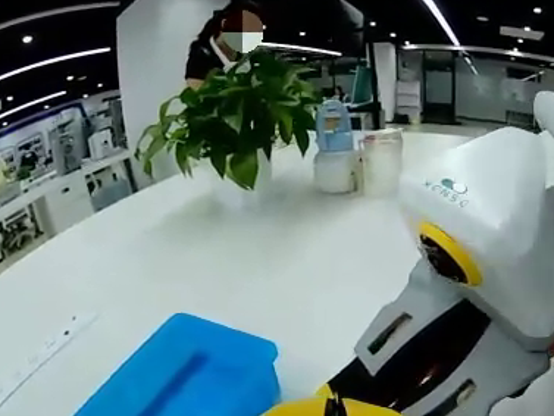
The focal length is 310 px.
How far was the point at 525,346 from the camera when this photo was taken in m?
0.079

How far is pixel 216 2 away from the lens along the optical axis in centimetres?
277.0

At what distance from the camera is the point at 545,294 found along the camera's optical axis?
0.061 metres

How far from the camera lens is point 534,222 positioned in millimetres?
62

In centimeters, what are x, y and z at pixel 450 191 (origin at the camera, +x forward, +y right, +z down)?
(8.0, 5.0, -0.6)

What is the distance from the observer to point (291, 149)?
1270 mm

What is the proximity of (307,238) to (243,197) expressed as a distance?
0.266 metres

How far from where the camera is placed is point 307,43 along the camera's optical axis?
15.394 ft

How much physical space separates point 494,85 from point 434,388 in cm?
614.9

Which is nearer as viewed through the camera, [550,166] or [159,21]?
[550,166]

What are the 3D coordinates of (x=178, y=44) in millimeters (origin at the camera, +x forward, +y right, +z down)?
(2607, -1012, -1575)

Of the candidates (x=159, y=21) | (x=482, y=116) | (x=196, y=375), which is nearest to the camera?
(x=196, y=375)

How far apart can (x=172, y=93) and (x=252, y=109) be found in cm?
255.1

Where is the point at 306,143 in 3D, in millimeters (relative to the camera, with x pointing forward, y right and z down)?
(655, 60, -139)

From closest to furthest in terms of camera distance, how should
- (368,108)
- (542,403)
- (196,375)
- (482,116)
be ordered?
(542,403) < (196,375) < (368,108) < (482,116)

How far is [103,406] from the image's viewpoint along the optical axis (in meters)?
0.196

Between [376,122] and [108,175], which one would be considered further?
[108,175]

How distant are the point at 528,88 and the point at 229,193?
6.049 metres

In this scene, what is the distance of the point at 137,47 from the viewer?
2.665 m

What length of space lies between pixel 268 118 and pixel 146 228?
1.235 ft

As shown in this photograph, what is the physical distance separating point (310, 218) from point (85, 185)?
237.5cm

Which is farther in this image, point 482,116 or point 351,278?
point 482,116

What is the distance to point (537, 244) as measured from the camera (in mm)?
61
